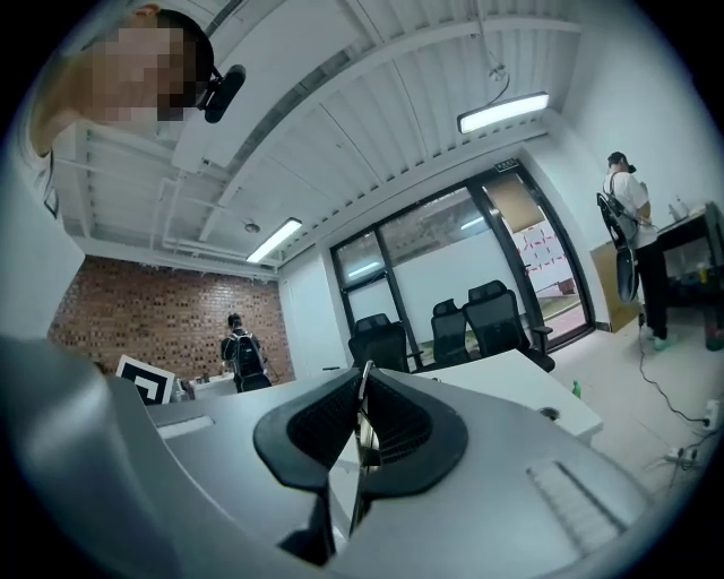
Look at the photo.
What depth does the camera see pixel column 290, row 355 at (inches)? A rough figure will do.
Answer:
119 in
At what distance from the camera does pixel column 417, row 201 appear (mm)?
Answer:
2437 mm
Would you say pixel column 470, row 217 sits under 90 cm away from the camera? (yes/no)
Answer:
no
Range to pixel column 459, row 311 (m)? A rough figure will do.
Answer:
1.68 m
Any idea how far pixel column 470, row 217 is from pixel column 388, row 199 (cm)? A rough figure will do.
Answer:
120 cm
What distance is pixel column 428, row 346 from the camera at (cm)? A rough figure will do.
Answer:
223 cm
